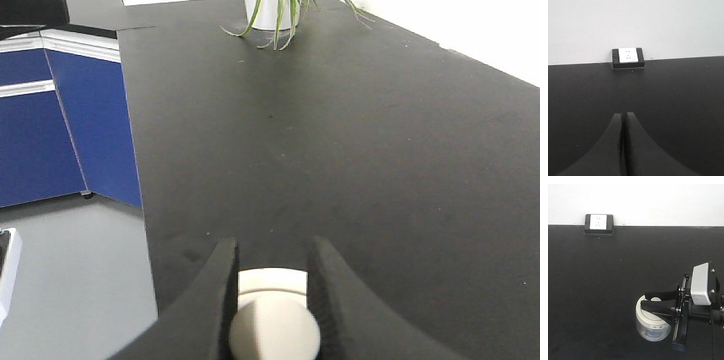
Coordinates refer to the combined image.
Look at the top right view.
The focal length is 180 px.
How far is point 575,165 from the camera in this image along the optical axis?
64mm

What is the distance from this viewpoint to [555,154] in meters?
0.389

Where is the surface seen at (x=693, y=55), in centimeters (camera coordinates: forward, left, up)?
(94.5, -29.4, 16.8)

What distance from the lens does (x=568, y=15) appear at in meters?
0.754

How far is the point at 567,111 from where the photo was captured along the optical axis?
0.529 m

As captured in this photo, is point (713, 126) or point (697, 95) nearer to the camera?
point (713, 126)

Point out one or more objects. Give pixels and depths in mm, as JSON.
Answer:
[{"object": "socket", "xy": [628, 58], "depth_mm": 822}]

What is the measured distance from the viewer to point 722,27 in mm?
895

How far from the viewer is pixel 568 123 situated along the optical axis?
47.8 centimetres

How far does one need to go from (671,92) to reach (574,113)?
12.78 inches

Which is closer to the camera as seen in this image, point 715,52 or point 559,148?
point 559,148

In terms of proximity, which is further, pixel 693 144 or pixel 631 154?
pixel 693 144

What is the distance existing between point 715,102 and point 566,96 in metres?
0.480

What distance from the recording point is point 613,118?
10.6cm

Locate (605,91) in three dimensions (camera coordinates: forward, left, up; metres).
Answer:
(0.634, 0.109, -0.012)

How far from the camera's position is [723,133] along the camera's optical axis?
45.8 cm

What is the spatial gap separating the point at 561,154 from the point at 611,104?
21.2 cm

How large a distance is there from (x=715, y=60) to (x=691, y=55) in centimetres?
11.1
